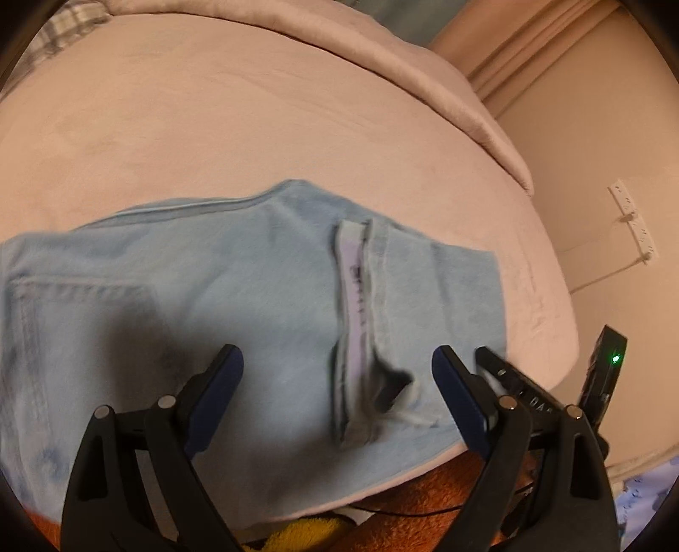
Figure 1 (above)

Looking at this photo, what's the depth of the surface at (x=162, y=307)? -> Approx. 10.4 centimetres
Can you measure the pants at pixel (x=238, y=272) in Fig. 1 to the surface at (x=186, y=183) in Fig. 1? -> Approx. 7.7 centimetres
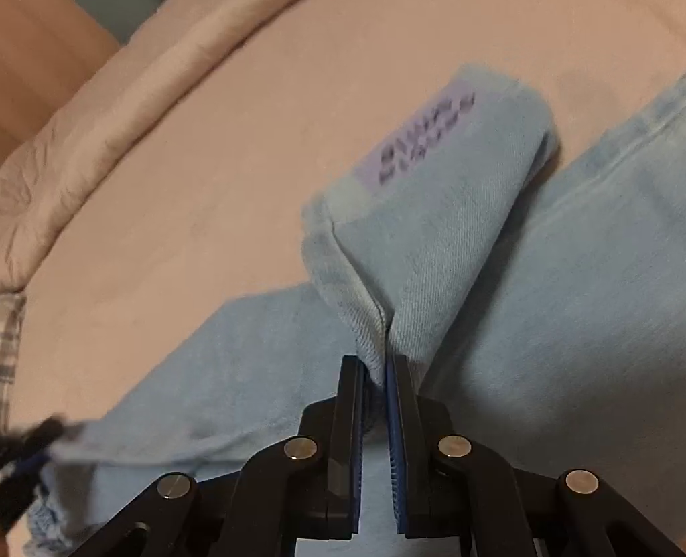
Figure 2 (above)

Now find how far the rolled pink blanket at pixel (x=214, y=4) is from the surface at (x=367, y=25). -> Approx. 34.3 centimetres
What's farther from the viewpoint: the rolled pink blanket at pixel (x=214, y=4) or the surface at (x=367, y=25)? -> The rolled pink blanket at pixel (x=214, y=4)
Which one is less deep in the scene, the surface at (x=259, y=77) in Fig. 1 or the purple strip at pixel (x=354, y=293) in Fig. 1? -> The purple strip at pixel (x=354, y=293) in Fig. 1
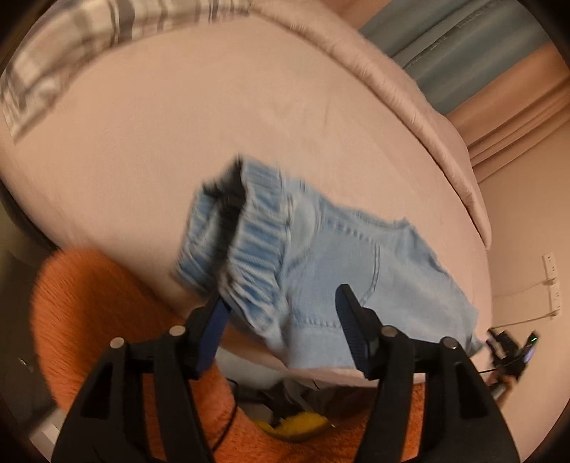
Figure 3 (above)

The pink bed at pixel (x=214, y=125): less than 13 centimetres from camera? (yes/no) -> No
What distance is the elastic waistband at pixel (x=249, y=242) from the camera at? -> Approx. 13.3 centimetres
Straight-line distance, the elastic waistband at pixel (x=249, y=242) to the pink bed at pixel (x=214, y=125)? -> Approx. 14.6 centimetres
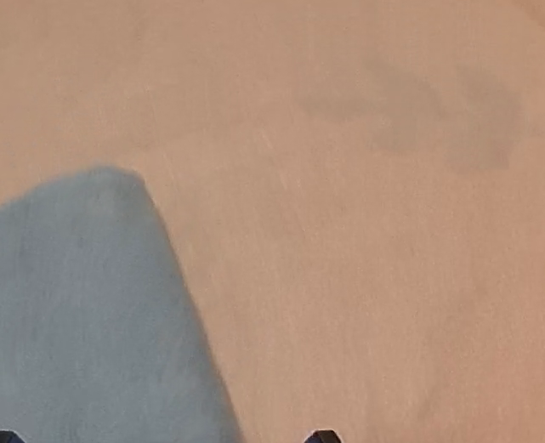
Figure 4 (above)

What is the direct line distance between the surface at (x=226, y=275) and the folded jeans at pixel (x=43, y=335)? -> Approx. 6.8 centimetres
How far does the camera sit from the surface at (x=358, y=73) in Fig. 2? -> Approx. 27.9 centimetres
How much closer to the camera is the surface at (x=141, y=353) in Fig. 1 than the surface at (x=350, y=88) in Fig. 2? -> 18.6 centimetres
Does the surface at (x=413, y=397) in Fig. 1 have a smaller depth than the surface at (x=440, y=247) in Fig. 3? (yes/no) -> Yes
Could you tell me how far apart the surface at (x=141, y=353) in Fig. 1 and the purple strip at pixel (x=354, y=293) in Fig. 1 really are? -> Approx. 12.7 centimetres
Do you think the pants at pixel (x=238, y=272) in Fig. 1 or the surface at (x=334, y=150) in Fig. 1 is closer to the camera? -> The pants at pixel (x=238, y=272) in Fig. 1
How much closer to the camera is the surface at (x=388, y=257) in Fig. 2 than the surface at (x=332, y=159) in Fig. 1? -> 8.4 centimetres
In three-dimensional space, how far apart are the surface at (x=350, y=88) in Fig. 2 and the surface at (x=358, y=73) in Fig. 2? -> Approx. 1.5 centimetres
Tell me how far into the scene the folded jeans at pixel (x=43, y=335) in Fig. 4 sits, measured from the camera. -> Approx. 16.4 centimetres
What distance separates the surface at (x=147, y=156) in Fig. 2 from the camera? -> Approx. 54.0 centimetres
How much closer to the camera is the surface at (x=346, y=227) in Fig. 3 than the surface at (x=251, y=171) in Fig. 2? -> 9.4 centimetres
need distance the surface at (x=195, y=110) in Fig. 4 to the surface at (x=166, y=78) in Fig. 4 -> Approx. 4.3 centimetres
